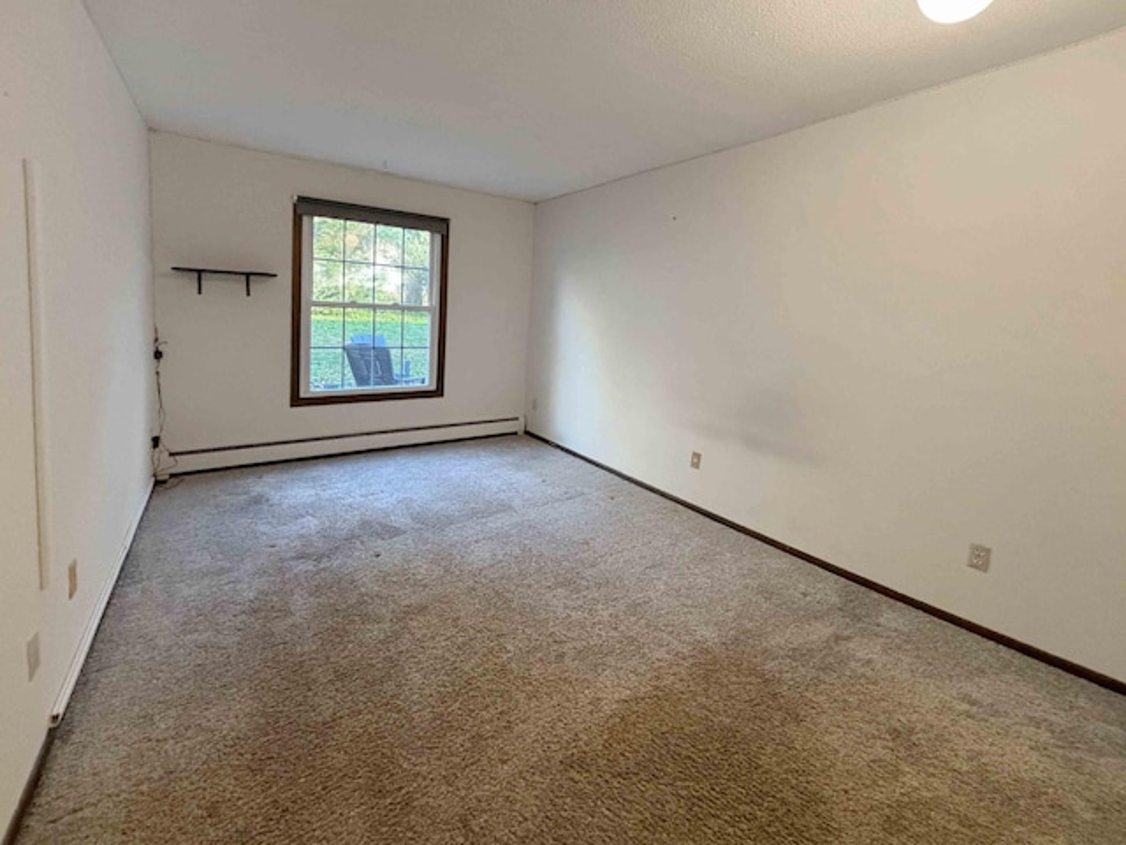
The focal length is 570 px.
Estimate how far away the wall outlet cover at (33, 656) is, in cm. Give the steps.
Edge pixels: (32, 634), (33, 679)
Physical size ≈ 12.0 cm
Size in the image = √((33 - 32)² + (679 - 634)²) = 45 px
Depth = focal length · physical size / size in the image = 570 · 12.0 / 45 = 152.0 cm
